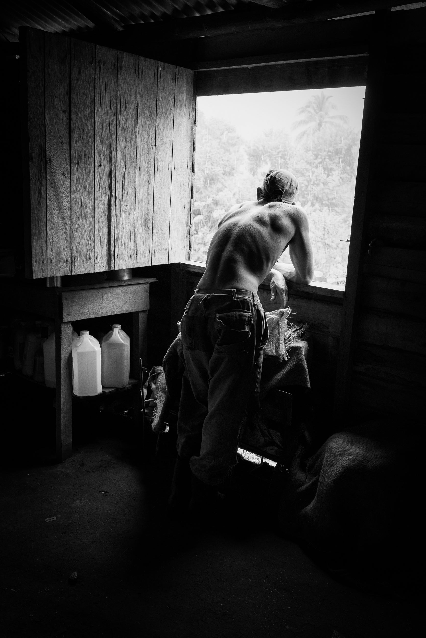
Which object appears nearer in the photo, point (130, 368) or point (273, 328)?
point (273, 328)

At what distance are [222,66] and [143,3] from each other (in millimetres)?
708

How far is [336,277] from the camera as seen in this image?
145 inches

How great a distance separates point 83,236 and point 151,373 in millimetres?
1376

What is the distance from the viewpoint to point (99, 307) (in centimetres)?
400

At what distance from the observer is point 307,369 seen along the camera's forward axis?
3355mm

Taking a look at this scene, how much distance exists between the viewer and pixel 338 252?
3.65 meters

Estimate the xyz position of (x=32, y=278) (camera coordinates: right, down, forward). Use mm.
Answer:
(-1204, -268, 3500)

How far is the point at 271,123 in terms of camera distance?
3865 mm

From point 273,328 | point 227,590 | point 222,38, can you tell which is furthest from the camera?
point 222,38

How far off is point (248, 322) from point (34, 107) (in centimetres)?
186

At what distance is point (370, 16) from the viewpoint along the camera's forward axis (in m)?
3.21

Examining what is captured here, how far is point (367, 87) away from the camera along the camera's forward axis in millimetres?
3205

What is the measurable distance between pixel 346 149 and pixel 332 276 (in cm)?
85

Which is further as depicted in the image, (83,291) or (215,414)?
(83,291)

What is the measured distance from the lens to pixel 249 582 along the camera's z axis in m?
2.79

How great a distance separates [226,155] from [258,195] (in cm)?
79

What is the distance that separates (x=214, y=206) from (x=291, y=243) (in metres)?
1.09

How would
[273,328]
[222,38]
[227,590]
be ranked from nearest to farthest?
[227,590] < [273,328] < [222,38]

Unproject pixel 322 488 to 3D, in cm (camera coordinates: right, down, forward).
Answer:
(63, 98, 301)

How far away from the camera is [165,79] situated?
392 centimetres

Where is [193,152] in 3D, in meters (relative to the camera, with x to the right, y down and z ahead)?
(-0.16, -1.38, 4.36)

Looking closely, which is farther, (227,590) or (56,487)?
(56,487)
